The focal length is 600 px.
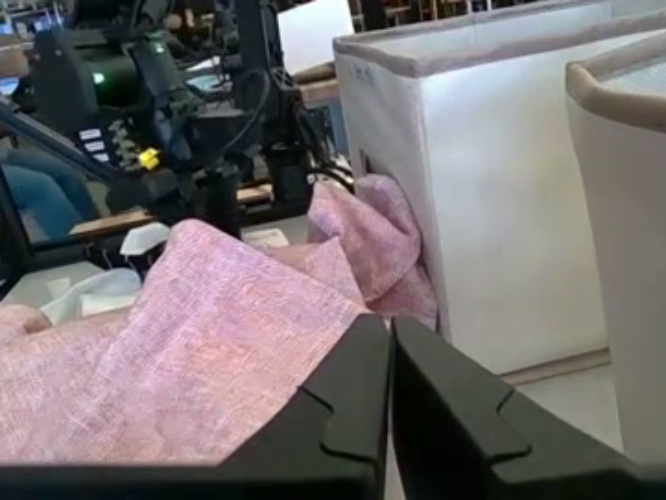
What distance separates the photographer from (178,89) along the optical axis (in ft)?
1.718

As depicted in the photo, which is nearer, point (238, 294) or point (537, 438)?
point (537, 438)

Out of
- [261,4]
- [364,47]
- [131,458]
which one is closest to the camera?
[131,458]

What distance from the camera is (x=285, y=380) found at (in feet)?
0.890

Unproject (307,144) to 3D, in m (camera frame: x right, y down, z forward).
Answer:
(-0.033, -0.133, 0.754)

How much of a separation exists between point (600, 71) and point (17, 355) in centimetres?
32.7

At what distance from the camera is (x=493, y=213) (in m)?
0.350

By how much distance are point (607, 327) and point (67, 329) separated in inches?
11.80

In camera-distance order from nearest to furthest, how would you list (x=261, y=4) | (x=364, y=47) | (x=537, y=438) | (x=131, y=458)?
1. (x=537, y=438)
2. (x=131, y=458)
3. (x=364, y=47)
4. (x=261, y=4)

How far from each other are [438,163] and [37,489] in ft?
1.034

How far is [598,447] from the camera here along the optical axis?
0.062m

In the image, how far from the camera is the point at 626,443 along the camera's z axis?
11.14 inches

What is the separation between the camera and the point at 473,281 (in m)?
0.366

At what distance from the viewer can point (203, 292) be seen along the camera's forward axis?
0.309 metres

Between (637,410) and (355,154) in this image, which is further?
(355,154)

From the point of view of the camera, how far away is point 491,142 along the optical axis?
0.333m

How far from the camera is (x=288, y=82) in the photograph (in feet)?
2.385

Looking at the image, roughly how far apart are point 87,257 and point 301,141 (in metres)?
0.341

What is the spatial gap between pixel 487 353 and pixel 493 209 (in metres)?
0.102

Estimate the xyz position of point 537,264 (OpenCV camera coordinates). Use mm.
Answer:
(127, 9, 369)

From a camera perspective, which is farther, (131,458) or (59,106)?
(59,106)

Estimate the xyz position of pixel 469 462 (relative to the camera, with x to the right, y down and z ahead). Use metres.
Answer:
(0.014, 0.022, 0.063)

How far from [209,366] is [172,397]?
2.2 centimetres
